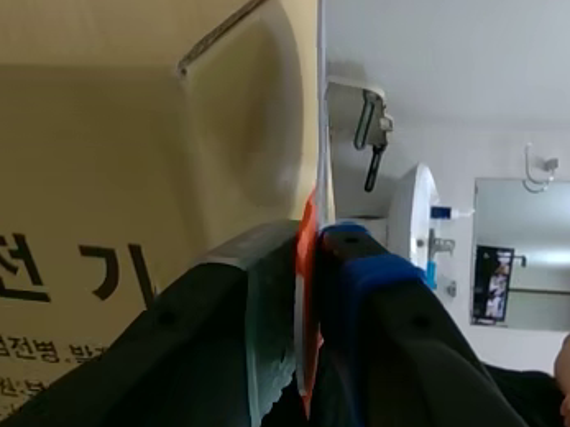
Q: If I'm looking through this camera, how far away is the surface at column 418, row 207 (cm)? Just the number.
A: 241.7
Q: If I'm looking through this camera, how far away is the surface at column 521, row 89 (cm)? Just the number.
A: 226.7
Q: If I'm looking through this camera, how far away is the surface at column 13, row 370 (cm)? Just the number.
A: 18.6
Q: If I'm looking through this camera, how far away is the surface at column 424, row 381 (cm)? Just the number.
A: 7.5
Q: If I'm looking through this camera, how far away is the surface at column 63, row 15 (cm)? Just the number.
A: 15.9
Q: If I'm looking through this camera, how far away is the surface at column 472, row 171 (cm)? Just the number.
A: 270.1
